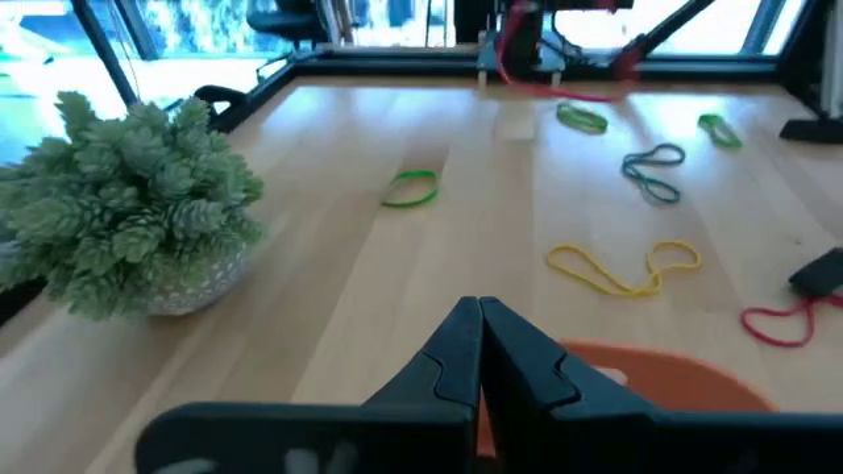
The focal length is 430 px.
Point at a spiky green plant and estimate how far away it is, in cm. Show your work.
Pixel: (127, 198)
Endpoints: (126, 313), (133, 107)
Apparent size = sqrt((133 - 126)^2 + (313 - 107)^2) = 206 px
Physical size: about 12.1 cm
Depth = focal length * physical size / apparent size = 430 * 12.1 / 206 = 25.3 cm
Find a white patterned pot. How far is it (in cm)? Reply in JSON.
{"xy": [179, 300], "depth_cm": 28.4}
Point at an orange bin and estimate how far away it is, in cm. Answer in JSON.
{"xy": [682, 383], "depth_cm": 17.3}
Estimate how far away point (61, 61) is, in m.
3.32
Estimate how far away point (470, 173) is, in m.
0.44
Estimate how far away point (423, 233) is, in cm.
36.8
